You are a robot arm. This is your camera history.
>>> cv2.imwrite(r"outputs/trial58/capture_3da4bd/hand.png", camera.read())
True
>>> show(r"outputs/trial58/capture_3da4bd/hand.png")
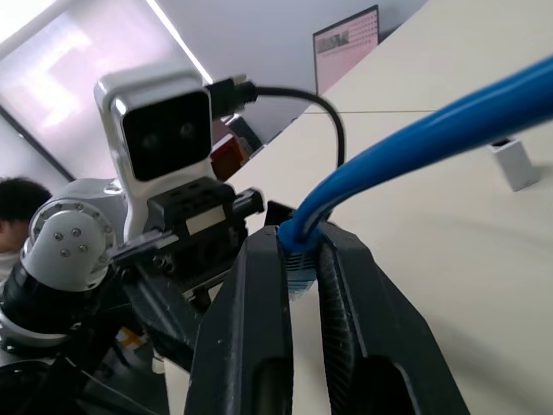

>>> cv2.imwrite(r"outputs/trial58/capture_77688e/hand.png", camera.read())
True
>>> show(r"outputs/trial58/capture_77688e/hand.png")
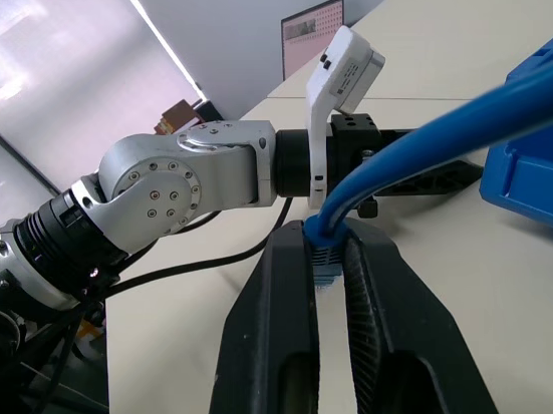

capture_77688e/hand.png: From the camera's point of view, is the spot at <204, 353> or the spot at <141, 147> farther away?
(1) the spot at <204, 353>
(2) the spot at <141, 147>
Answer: 1
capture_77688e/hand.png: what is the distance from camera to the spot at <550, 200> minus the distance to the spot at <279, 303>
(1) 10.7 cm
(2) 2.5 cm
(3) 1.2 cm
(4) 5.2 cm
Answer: 1
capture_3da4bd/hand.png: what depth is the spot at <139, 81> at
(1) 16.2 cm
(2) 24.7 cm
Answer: 1
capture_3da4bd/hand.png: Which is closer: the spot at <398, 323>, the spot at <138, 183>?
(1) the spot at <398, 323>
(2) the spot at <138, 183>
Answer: 1
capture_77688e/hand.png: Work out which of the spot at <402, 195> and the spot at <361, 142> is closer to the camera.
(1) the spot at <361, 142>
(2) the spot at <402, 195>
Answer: 1
